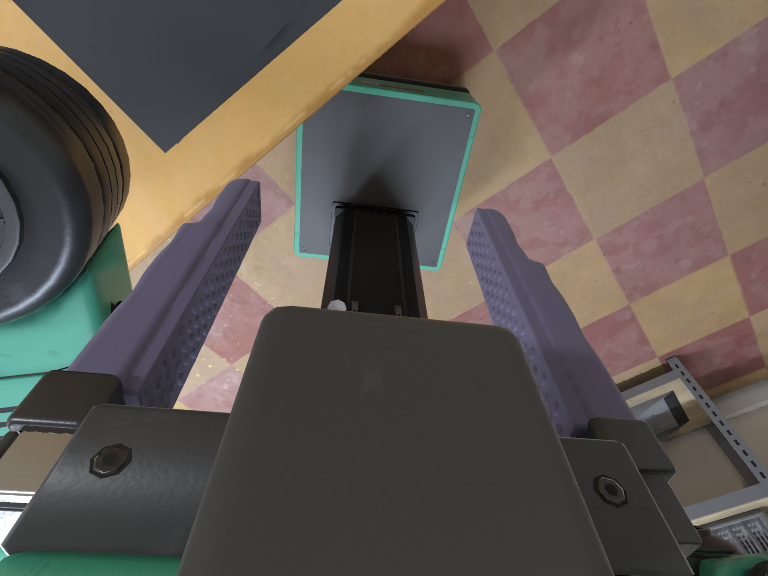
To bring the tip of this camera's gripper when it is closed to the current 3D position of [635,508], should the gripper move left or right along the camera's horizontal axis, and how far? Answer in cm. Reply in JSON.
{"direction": "right", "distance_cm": 4.1}

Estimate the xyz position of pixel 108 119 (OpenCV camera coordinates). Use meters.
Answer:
(-0.120, -0.074, 0.188)

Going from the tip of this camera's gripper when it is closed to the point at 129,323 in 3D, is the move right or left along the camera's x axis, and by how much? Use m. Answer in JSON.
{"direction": "left", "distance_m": 0.046}

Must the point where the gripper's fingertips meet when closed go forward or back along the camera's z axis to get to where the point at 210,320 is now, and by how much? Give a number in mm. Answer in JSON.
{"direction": "back", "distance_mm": 52}

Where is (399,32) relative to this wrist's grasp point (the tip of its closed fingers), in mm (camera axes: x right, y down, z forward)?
(21, -212, 238)

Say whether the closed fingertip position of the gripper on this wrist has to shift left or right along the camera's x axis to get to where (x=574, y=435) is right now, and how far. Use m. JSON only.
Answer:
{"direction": "right", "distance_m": 0.044}

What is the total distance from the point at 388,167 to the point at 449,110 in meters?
0.181

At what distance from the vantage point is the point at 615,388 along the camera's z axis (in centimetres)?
9.3

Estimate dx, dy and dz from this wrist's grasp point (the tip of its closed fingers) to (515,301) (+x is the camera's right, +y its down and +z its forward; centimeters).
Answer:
(4.2, 3.2, -4.8)

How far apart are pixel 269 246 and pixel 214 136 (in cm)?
95.6

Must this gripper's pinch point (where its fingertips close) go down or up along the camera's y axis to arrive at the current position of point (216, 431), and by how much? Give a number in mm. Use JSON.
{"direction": "down", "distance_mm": 48}

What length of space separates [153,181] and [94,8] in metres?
0.163

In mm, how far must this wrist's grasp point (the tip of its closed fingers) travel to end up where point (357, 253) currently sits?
717

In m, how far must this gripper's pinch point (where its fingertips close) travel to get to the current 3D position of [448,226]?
0.951

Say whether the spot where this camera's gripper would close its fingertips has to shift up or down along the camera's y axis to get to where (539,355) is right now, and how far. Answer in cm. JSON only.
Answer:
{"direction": "down", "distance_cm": 4.4}

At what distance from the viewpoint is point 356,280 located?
80.1cm

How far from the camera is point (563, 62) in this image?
3.603ft

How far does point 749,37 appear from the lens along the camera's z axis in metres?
1.074

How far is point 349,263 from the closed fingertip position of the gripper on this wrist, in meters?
0.683

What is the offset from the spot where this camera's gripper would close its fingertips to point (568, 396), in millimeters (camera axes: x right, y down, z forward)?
(45, 51, -76)
